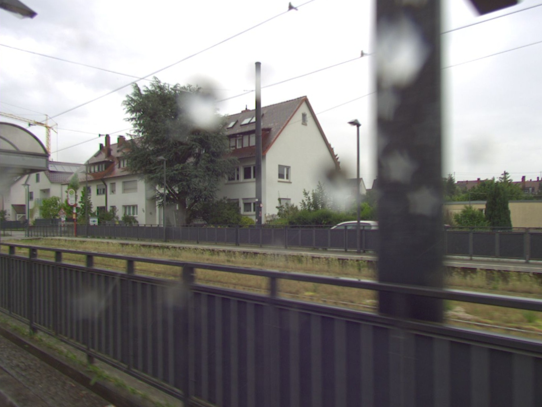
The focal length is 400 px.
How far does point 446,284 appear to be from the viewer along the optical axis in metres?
8.71

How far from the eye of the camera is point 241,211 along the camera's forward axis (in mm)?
34406

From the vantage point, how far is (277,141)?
33.9 metres

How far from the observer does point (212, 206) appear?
34.0 m

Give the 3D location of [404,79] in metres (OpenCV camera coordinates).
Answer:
(0.56, -0.50, 1.69)

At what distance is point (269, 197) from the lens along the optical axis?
32913 millimetres

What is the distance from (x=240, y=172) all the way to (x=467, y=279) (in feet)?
88.2

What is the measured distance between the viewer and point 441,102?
5.07 feet

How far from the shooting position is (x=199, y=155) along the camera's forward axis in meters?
34.0

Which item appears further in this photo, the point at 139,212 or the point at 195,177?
the point at 139,212

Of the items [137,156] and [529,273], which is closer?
[529,273]

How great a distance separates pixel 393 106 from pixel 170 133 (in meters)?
30.4

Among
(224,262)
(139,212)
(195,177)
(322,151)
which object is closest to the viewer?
(224,262)

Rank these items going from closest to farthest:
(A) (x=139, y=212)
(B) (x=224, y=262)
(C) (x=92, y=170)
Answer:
(B) (x=224, y=262)
(A) (x=139, y=212)
(C) (x=92, y=170)

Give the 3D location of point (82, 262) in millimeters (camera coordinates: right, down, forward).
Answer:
(-7046, 2159, 15016)

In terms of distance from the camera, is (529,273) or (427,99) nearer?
(427,99)

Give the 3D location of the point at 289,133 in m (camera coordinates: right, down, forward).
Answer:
(1.60, -5.91, 35.20)

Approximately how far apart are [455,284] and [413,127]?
851 centimetres

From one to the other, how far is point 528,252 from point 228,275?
8.05 metres

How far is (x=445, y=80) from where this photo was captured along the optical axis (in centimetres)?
154

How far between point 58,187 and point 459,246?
64992 millimetres

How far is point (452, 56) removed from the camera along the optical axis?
1.51 metres

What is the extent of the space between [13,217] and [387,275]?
79533 mm
